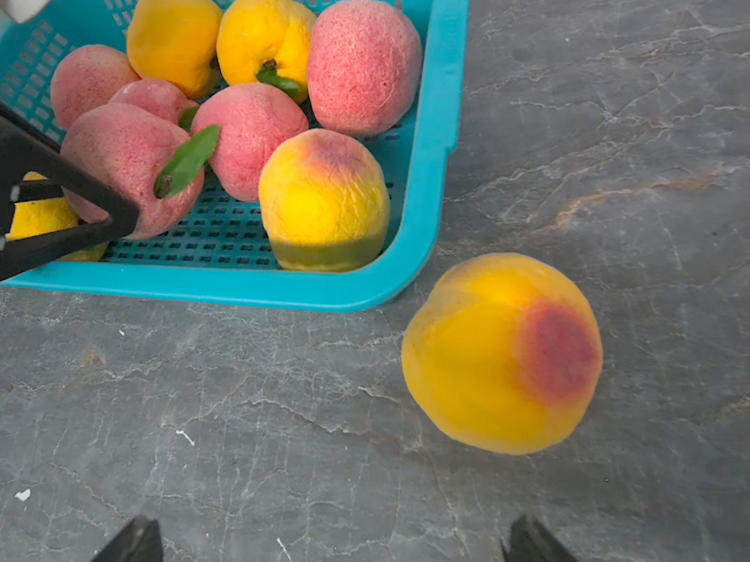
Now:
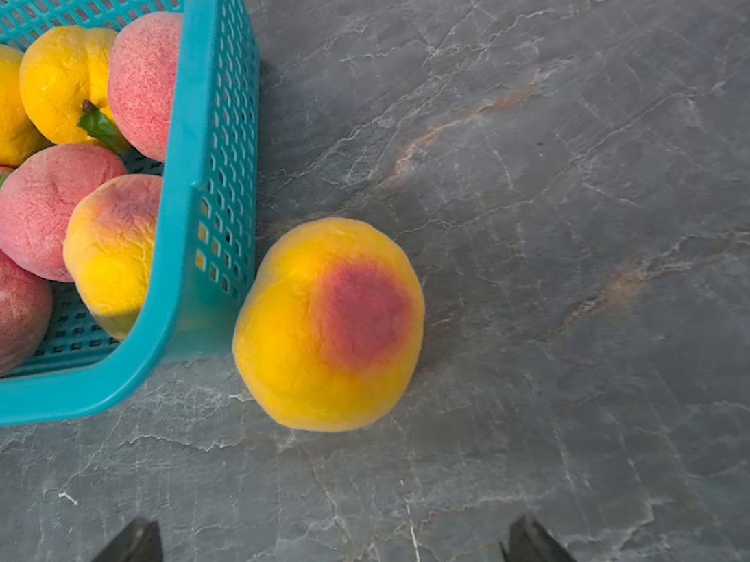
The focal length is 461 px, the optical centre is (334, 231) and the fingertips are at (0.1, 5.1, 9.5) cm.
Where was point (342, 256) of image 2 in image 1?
[547, 295]
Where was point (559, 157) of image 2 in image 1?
[735, 252]
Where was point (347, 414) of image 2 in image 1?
[522, 439]
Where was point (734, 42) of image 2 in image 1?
out of view
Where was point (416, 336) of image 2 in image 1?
[592, 387]
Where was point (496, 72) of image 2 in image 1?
[675, 153]
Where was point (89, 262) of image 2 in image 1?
[295, 192]
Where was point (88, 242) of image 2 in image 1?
[297, 176]
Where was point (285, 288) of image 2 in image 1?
[490, 311]
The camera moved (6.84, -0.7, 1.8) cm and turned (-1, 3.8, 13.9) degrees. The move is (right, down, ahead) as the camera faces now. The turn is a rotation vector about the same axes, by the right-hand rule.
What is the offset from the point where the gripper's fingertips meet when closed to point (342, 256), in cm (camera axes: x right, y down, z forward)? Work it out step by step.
Match in image 1: (547, 295)
Lens distortion: small
Without the rotation = (547, 295) rotated by (1, -3.8, -13.9) degrees = (519, 237)
Disparity in x = 519 − 342 = 177 px
Pixels from centre = 519 − 334 = 185 px
Depth = (focal length × move right − pixels from centre × move ahead) / disparity = (461 × 6.84 − 185 × 1.8) / 177 = (3153.24 − 333) / 177 = 2820.24 / 177 = 15.9 cm
Right of the camera = (x − centre x) × depth / focal length = (342 − 334) × 15.9 / 461 = 0.3 cm
Down from the camera = (y − centre y) × depth / focal length = (256 − 231) × 15.9 / 461 = 0.9 cm
From the fingertips = (right, down, depth) − fingertips = (0.3, 0.9, 15.9) − (0.1, 5.1, 9.5) = (0.2, -4.2, 6.4) cm
Between the fingers? no
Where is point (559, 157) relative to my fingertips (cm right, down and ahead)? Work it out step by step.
Match in image 1: (735, 252)
Lens distortion: small
Without the rotation = (735, 252) rotated by (1, -3.8, -13.9) degrees = (678, 155)
Disparity in x = 678 − 559 = 119 px
Pixels from centre = 678 − 334 = 344 px
Depth = (focal length × move right − pixels from centre × move ahead) / disparity = (461 × 6.84 − 344 × 1.8) / 119 = (3153.24 − 619.2) / 119 = 2534.04 / 119 = 21.3 cm
Right of the camera ≈ 10.4 cm
Down from the camera ≈ -3.2 cm
From the fingertips = (right, down, depth) − fingertips = (10.4, -3.2, 21.3) − (0.1, 5.1, 9.5) = (10.3, -8.3, 11.8) cm
Between the fingers? no
